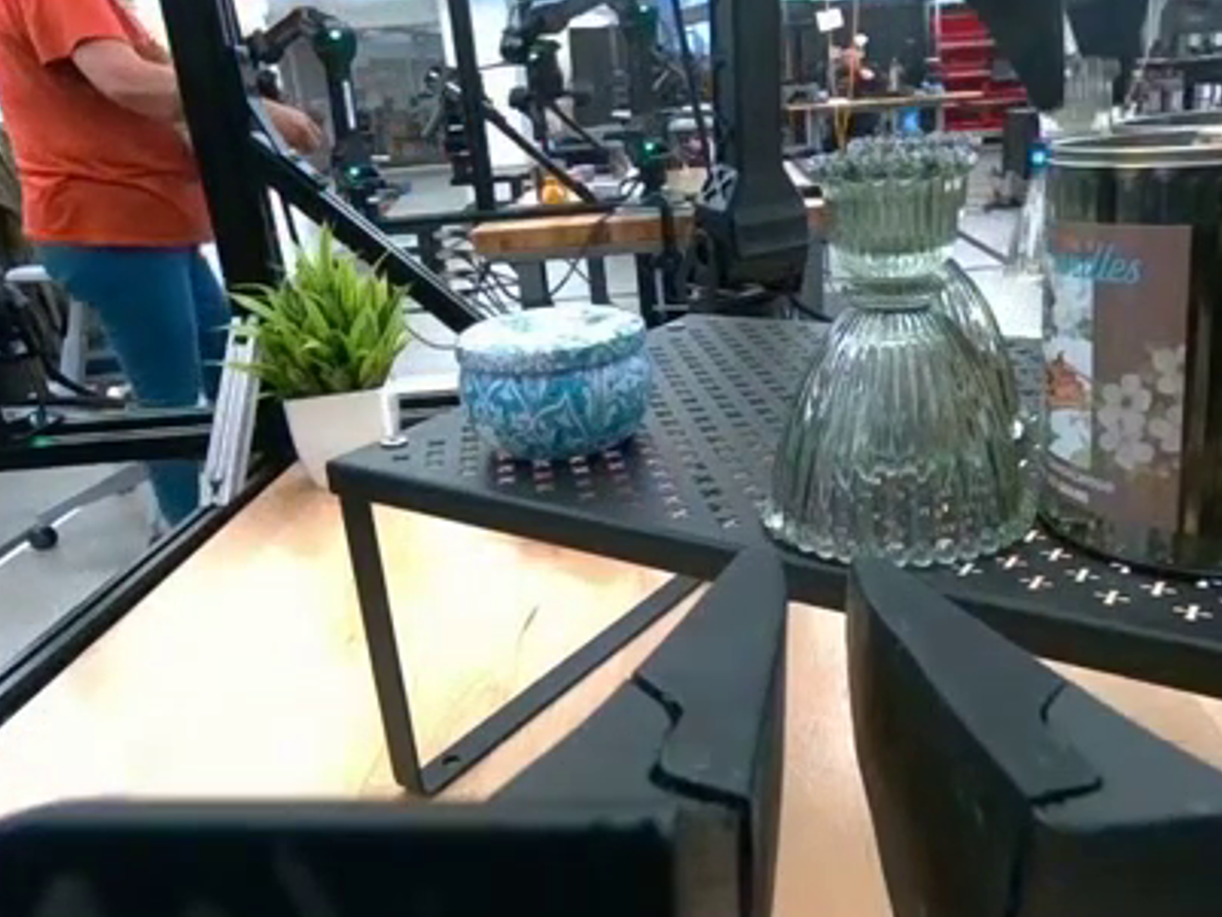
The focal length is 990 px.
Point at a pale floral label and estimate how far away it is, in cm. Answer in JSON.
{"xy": [1116, 266], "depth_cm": 20.2}
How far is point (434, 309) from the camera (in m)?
0.744
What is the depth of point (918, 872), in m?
0.080
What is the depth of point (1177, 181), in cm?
18.9
